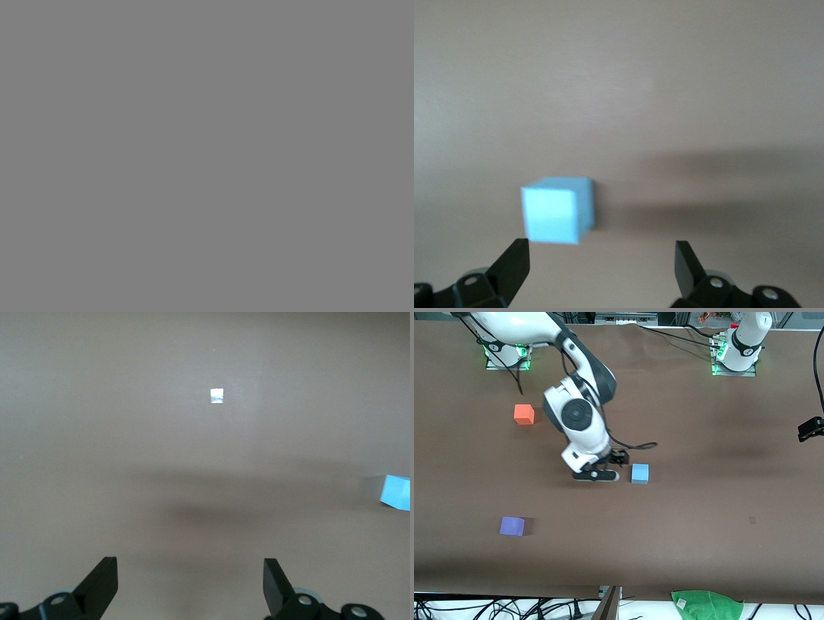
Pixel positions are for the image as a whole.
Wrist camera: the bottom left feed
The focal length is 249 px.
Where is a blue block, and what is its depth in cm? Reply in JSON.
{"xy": [396, 491], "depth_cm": 52.1}
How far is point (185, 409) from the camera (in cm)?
53.9
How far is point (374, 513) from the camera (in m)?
0.56
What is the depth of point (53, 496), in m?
0.59
